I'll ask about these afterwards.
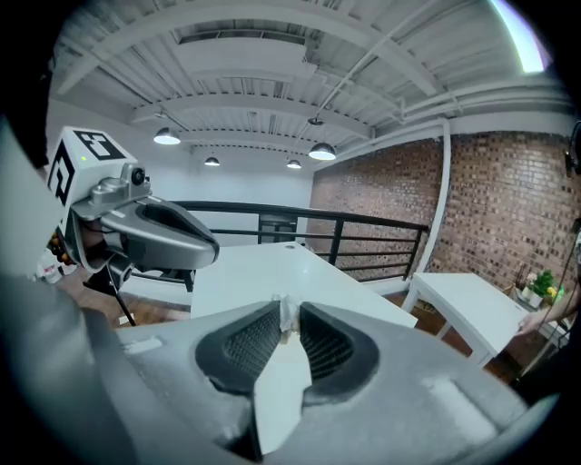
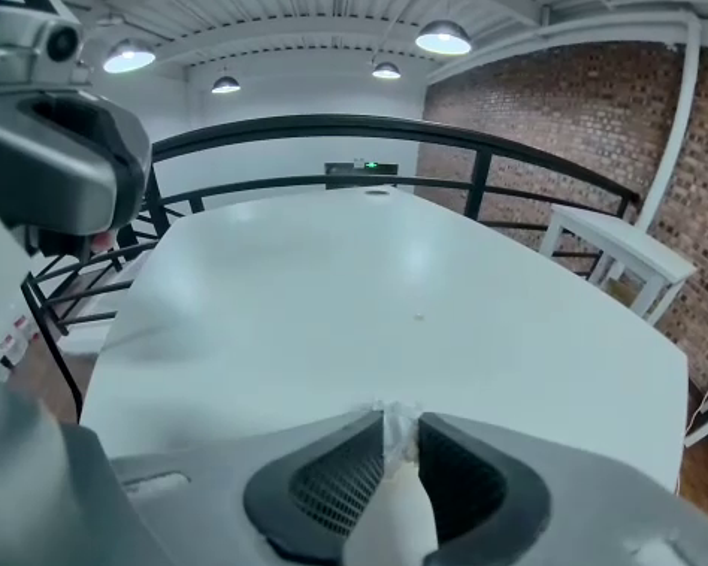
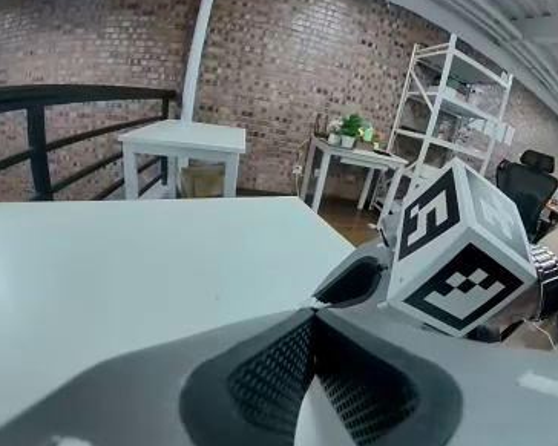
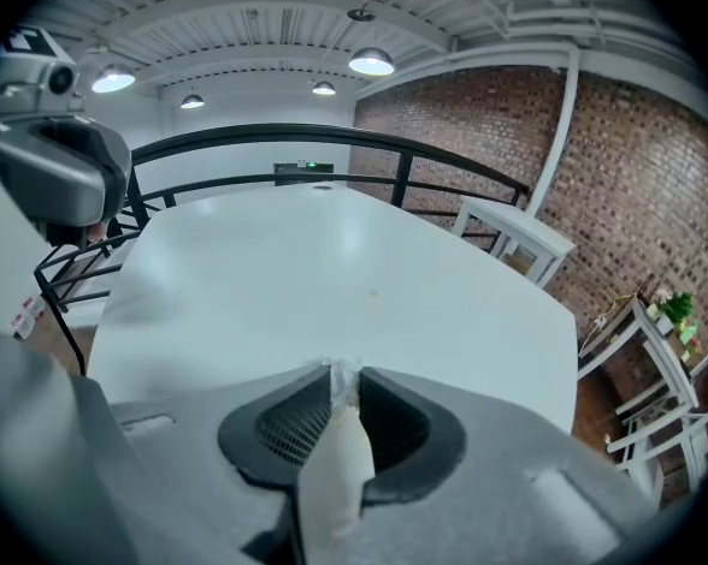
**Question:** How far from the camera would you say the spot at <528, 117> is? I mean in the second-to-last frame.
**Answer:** ~224 centimetres

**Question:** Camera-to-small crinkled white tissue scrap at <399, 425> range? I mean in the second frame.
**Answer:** ~10 centimetres

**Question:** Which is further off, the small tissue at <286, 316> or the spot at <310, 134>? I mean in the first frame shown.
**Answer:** the spot at <310, 134>

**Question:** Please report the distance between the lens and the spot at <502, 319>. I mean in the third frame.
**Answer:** ~12 centimetres

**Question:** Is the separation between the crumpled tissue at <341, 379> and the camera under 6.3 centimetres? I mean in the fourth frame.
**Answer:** no

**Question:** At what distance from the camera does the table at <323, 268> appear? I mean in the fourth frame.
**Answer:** ~22 centimetres

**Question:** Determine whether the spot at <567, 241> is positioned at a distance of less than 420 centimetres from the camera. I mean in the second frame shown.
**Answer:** yes

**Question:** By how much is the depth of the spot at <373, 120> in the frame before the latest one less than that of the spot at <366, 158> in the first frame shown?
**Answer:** 61 centimetres

